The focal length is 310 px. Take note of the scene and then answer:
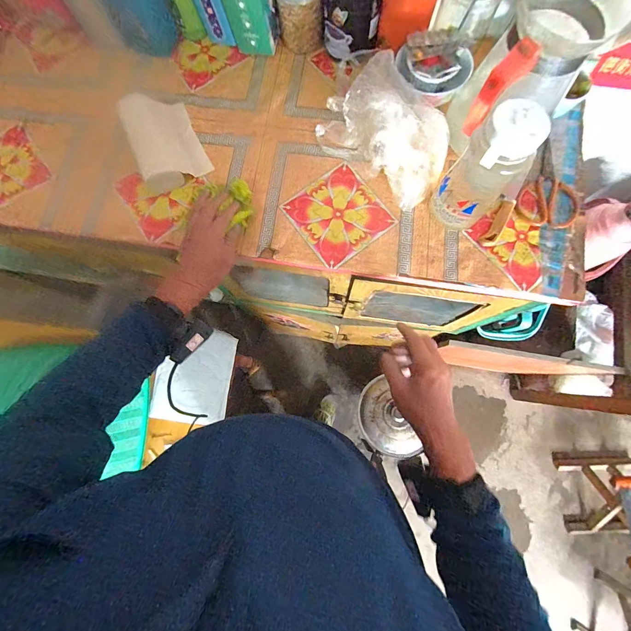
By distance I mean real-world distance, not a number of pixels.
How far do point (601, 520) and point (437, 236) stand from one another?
4.541 feet

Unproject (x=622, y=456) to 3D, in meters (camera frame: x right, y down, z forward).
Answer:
(1.252, 0.576, 1.281)

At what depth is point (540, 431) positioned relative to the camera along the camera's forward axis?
1345 mm

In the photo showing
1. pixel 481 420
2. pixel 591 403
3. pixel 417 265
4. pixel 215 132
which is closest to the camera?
pixel 417 265

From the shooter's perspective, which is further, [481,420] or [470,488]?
[481,420]

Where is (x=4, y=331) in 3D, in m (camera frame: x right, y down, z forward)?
(-1.096, 0.056, 1.106)

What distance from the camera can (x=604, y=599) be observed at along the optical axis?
1.182 metres

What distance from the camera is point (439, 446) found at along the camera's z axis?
15.51 inches

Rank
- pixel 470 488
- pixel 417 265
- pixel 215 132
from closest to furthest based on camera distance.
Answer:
1. pixel 470 488
2. pixel 417 265
3. pixel 215 132

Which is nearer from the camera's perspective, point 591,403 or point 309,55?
point 309,55

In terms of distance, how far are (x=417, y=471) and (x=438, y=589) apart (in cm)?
12.8

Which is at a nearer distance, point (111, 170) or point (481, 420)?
point (111, 170)

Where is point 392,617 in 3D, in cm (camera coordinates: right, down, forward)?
(9.4, 37.2, 38.6)

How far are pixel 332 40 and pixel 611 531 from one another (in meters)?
1.811

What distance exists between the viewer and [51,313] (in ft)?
4.054

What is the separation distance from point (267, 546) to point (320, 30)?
0.858m

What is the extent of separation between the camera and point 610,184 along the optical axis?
0.876m

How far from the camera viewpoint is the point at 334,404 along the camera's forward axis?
4.542 ft

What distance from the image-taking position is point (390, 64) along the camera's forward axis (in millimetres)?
498

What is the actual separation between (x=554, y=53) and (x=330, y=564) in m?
0.704

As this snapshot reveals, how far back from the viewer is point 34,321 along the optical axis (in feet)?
3.943

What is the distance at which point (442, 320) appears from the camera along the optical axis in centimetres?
81.4

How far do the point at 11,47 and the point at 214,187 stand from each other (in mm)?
553
